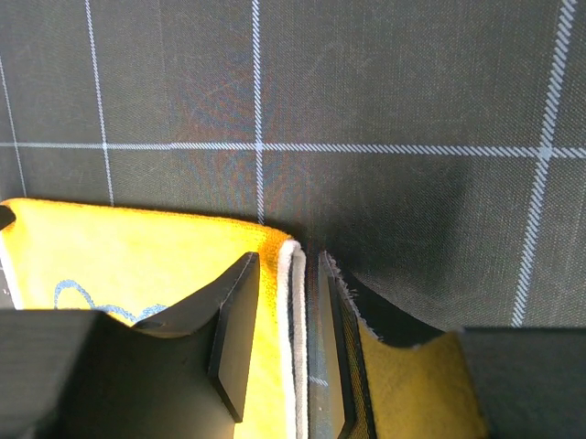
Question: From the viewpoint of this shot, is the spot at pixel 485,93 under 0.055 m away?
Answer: No.

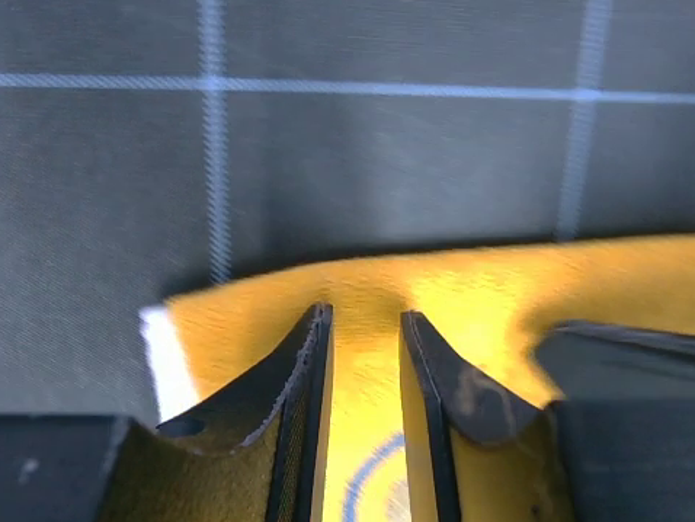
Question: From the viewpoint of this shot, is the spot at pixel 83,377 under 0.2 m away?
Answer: Yes.

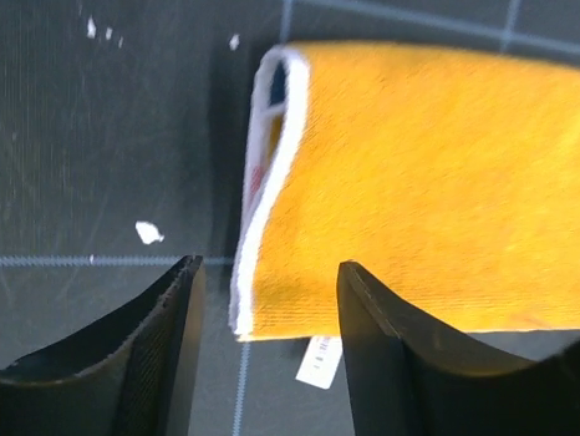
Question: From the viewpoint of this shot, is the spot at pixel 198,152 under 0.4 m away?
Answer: Yes.

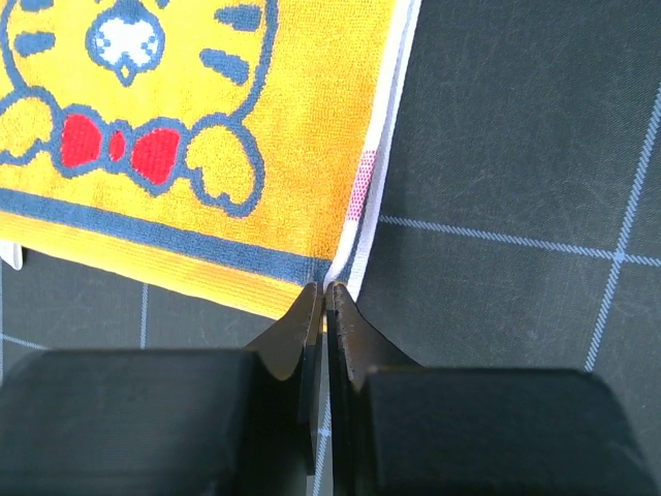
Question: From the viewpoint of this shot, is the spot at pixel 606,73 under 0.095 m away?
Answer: No.

